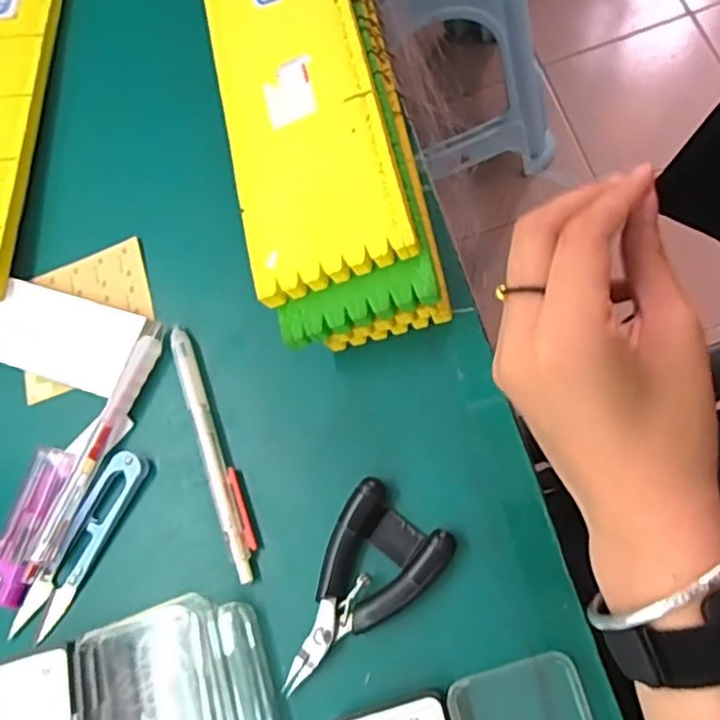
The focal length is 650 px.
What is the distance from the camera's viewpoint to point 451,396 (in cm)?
32.7

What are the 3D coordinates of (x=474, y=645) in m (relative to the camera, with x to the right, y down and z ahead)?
(0.052, 0.126, 0.288)

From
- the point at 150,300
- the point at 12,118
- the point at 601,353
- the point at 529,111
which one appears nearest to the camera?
the point at 601,353

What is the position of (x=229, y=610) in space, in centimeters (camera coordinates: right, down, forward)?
(-6.0, 11.8, 31.9)

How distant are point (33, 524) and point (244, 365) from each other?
132mm

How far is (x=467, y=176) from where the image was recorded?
1.193 m

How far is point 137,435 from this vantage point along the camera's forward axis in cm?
36.5

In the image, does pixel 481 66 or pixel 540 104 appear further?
pixel 481 66

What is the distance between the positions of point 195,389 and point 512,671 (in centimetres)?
20.7

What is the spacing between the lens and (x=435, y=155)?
108.5 cm

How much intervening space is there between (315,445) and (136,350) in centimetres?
11.4

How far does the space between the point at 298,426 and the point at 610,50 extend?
1.269 m

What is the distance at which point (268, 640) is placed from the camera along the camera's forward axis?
0.317 m

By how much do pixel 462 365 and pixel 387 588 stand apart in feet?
0.369

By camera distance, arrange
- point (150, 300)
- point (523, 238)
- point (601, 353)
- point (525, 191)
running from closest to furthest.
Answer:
point (601, 353) < point (523, 238) < point (150, 300) < point (525, 191)

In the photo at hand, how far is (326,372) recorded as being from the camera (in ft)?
1.135

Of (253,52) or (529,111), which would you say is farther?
(529,111)

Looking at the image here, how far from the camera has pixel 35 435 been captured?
0.380m

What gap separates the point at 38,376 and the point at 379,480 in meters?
0.205

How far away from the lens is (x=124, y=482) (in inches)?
13.80

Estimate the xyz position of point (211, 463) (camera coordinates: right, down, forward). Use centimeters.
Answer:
(-7.4, 5.2, 34.0)

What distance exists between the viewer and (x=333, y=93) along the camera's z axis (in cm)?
33.3

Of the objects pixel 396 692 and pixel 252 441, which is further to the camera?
pixel 252 441
